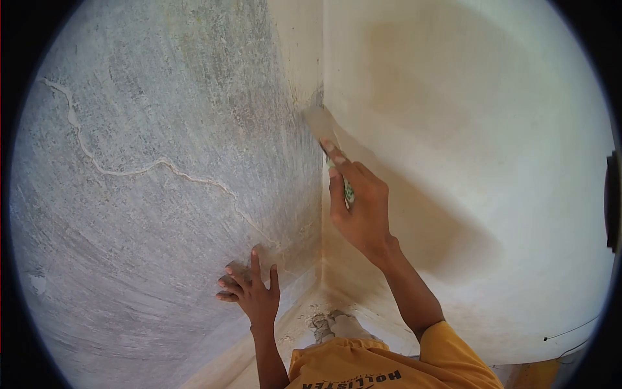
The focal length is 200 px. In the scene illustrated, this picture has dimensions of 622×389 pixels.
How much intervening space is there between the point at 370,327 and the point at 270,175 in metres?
1.535

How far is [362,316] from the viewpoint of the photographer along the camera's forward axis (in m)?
1.337

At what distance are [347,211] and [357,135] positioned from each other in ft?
0.434

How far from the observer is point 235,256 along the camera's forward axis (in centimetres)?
31.2

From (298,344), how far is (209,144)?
5.140 feet

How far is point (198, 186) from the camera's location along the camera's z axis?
18.4 centimetres

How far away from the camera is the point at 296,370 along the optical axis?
38.3cm

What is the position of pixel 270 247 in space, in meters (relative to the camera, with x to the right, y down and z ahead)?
(-0.095, 0.095, 0.408)

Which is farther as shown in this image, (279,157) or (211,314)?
(211,314)

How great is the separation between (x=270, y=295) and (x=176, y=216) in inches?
10.76

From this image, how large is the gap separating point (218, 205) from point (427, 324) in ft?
1.326

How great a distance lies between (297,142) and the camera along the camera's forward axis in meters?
0.296

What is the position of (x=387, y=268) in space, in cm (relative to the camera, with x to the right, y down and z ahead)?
(10.3, 9.6, 26.3)

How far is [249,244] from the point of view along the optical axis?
333 millimetres

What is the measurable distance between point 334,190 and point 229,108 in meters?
0.165

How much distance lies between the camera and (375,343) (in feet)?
1.722

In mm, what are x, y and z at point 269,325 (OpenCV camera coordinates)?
(-99, 263, 360)

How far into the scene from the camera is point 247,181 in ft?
0.821

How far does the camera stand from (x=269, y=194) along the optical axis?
1.013ft
